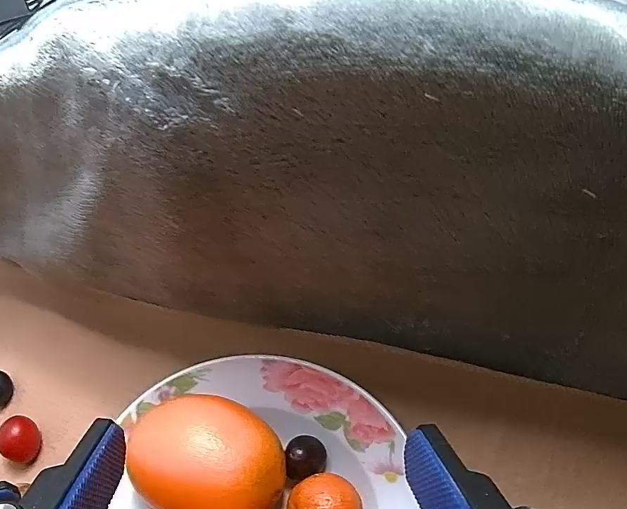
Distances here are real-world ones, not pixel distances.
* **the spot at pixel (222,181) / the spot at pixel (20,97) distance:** 113 millimeters.
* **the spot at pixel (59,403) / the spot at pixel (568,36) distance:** 329 millimeters.
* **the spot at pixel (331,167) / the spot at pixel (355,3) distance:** 53 millimeters.
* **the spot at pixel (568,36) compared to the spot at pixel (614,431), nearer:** The spot at pixel (568,36).
